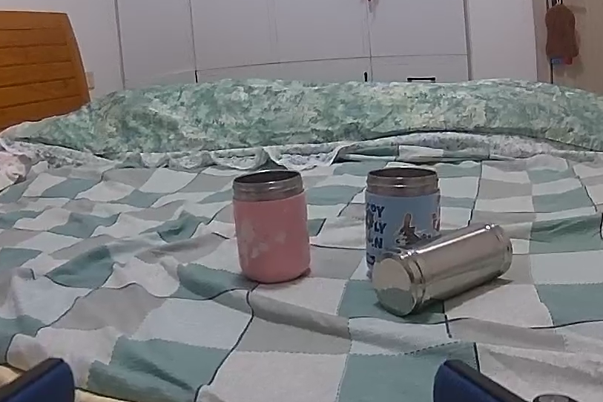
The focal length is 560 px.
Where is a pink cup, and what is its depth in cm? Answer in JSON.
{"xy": [268, 198], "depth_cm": 56.6}
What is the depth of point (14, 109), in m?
1.862
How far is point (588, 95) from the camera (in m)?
1.128
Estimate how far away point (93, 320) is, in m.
0.506
